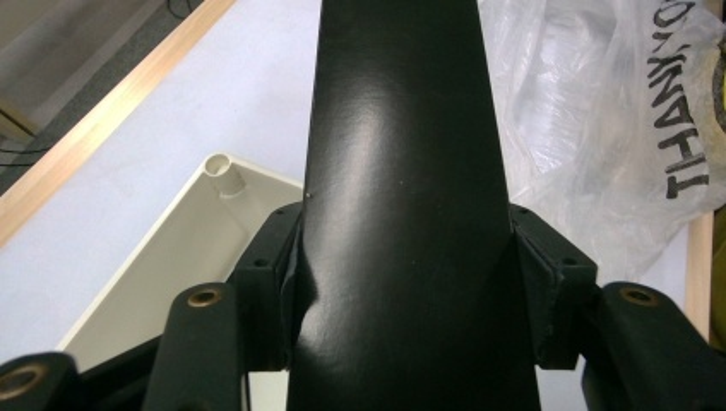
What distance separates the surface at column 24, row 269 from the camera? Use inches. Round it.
Approximately 12in.
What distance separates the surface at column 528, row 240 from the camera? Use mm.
Approximately 83mm.
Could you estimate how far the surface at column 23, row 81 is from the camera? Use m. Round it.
Approximately 1.25m.
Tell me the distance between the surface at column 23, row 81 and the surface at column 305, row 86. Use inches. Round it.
Approximately 56in.
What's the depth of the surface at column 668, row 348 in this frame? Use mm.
Approximately 54mm.
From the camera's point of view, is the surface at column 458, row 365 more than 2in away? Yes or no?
Yes.
